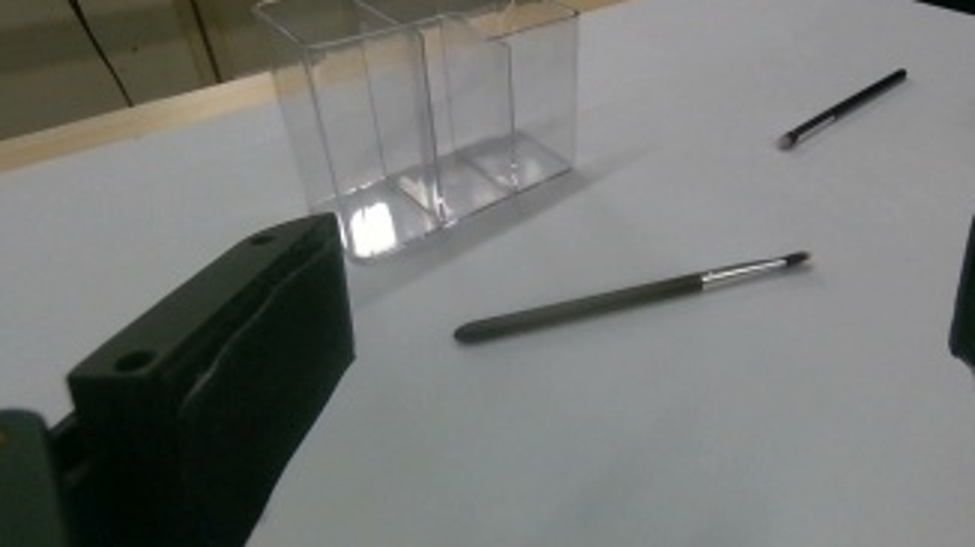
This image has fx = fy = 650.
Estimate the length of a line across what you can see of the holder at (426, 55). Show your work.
True span ~ 13.0 cm
Edge pixels: (292, 136), (575, 59)
Span in pixels = sqrt((575 - 292)**2 + (136 - 59)**2) = 293 px
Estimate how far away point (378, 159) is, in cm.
26.1
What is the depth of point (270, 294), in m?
0.072
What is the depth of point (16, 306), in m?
0.258
